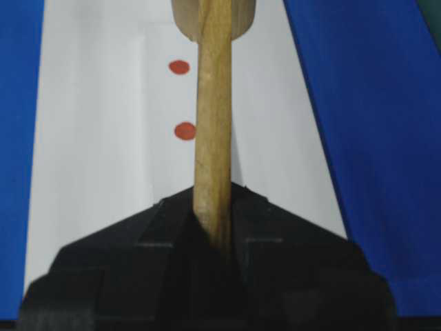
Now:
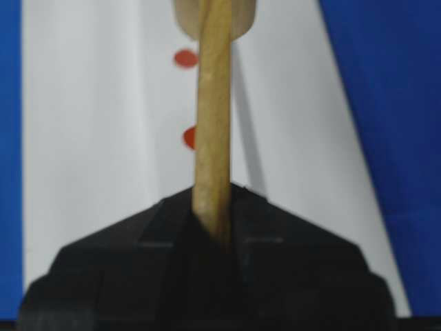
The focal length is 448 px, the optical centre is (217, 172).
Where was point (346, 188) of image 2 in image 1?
hidden
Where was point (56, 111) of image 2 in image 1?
[66, 171]
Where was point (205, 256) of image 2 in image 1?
moved
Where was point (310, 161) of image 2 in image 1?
hidden
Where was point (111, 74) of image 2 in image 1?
[120, 139]
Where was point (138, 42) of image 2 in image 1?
[147, 112]
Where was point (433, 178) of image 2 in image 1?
[413, 253]
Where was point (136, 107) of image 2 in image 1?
[141, 171]
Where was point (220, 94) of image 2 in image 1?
moved
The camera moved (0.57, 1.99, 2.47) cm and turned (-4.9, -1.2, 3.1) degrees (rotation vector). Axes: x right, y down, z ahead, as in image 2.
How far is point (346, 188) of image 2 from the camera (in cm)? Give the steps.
Match in image 1: hidden, so can't triangulate
Depth ~ 31.2 cm
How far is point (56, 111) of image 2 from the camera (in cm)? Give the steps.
Match in image 1: (66, 171)
Lens distortion: small
Without the rotation = (66, 171) rotated by (4.9, 1.2, -3.1) degrees = (75, 141)
Parallax in y = 141 - 111 = 30 px
Pixels from centre = 141 - 172 = -31 px
Depth = (focal length * move down - pixels from centre * move ahead) / parallax = (448 * 1.99 - (-31) * 2.47) / 30 = (891.52 - (-76.57)) / 30 = 968.09 / 30 = 32.3 cm
